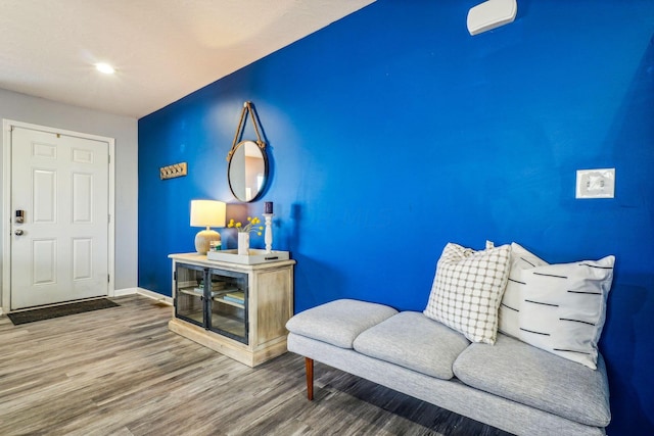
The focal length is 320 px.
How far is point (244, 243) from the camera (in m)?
2.645
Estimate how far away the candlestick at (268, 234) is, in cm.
267.8
